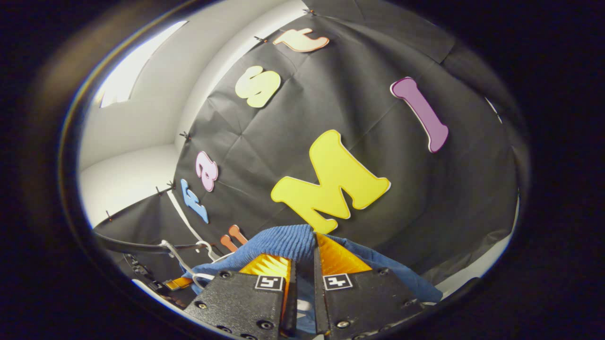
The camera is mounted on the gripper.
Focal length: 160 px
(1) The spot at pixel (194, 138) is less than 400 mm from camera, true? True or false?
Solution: False.
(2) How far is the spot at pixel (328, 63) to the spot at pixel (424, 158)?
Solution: About 476 mm.
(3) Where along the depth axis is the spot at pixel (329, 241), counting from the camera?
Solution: About 126 mm.
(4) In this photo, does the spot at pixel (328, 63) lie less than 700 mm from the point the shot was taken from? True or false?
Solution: True.
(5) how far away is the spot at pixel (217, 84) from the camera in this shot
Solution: About 581 mm.
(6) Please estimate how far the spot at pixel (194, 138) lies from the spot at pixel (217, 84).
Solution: About 369 mm.
